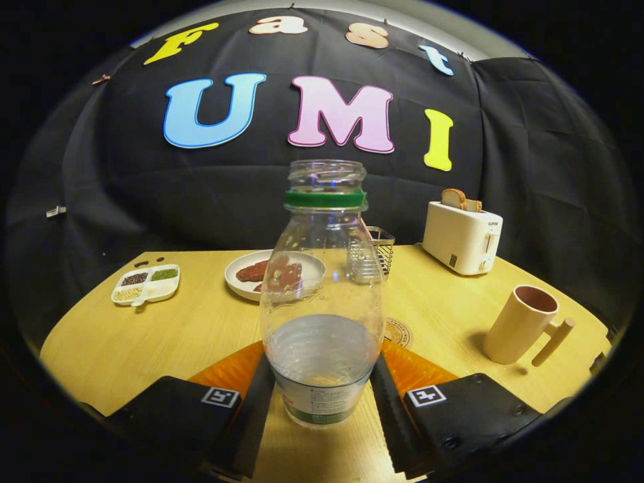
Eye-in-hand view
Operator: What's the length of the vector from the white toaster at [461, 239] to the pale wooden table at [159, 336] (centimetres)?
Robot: 64.3 centimetres
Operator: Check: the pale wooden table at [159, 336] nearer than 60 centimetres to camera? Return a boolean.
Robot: true
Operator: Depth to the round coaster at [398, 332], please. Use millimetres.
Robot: 282 millimetres
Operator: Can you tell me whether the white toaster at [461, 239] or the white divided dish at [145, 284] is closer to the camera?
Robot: the white divided dish
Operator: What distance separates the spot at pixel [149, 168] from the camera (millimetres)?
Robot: 478 millimetres
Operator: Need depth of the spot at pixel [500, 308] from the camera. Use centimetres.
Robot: 31.2 centimetres
